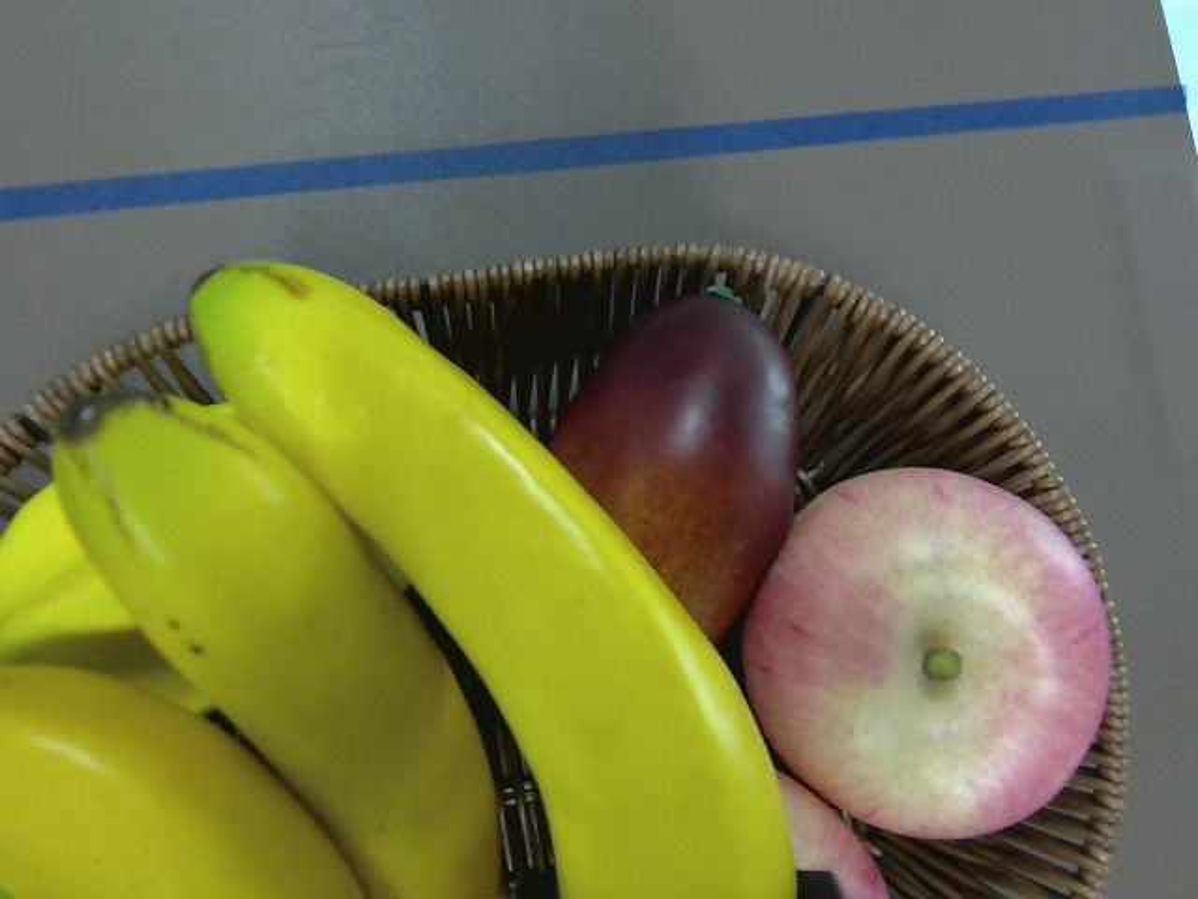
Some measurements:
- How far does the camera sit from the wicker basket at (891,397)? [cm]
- Its depth is about 24.6 cm.
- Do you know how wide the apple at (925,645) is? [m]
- Just about 0.077 m.
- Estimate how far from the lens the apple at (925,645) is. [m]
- I'd say 0.186 m.
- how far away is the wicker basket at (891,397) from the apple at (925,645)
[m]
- It comes to 0.083 m.
